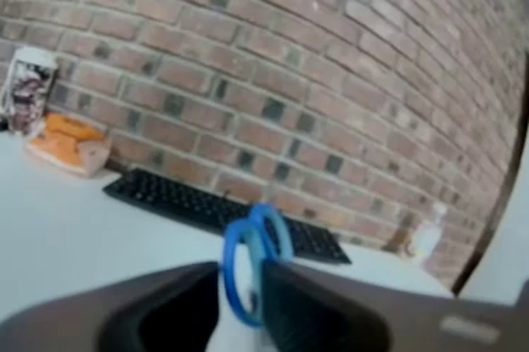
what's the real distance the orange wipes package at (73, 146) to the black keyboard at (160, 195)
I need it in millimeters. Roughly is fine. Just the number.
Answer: 171
